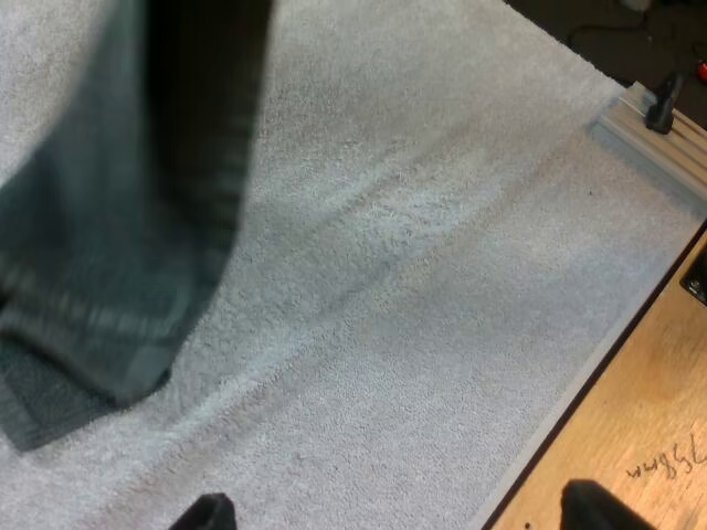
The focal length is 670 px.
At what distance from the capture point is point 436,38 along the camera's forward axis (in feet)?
1.896

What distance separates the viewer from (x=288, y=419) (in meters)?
0.369

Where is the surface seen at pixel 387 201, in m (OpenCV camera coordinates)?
(0.014, -0.053, 0.468)

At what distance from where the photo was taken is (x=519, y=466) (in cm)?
38.8

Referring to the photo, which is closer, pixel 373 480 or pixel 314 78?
pixel 373 480

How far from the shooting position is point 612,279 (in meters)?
0.484

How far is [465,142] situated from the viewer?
519 mm

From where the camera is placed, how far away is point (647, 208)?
1.742 ft

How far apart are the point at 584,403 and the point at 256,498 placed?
210 mm

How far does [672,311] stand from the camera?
1.580 feet

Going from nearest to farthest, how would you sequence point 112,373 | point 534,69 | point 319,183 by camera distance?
point 112,373
point 319,183
point 534,69

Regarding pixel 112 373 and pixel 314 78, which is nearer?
pixel 112 373

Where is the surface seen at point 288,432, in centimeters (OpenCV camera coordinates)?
(-4.3, 8.4, 36.5)

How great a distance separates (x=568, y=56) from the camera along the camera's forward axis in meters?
0.610

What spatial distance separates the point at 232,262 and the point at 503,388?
0.599 feet

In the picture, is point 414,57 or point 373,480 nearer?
point 373,480

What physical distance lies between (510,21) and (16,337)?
0.488 metres

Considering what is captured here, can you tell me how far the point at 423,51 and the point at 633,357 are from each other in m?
0.297

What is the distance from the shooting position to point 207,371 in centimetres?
37.0

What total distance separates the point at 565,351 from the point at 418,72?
0.256 metres

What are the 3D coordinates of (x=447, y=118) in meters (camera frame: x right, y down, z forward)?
(0.063, -0.124, 0.528)

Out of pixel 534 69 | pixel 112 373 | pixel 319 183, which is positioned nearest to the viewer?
pixel 112 373

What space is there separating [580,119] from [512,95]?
6.2cm
